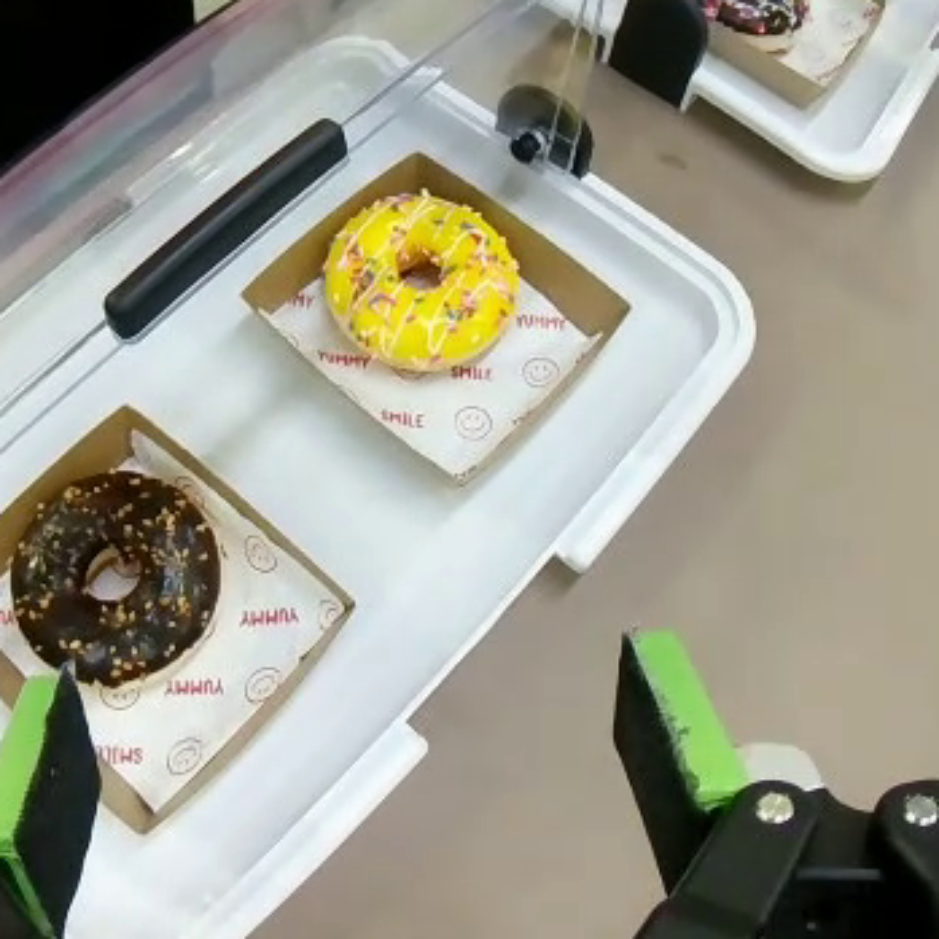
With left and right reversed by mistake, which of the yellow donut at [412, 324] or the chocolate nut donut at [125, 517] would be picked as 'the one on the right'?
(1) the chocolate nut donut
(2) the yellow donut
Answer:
1
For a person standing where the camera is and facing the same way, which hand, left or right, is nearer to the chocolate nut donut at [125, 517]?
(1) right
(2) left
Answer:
2
